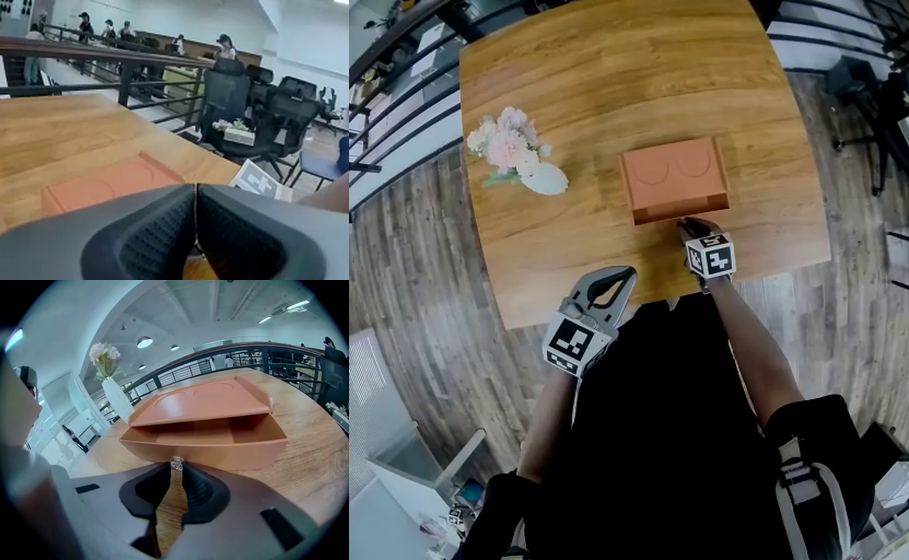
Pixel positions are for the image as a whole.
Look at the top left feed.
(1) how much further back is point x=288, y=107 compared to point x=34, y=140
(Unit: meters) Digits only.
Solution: 1.11
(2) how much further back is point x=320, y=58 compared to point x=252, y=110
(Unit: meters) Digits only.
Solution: 1.68
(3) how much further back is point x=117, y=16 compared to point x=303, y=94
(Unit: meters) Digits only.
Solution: 4.07
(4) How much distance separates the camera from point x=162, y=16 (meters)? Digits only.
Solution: 5.34
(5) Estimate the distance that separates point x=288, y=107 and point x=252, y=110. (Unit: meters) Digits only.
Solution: 0.80
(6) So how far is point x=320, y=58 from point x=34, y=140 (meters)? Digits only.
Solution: 5.97
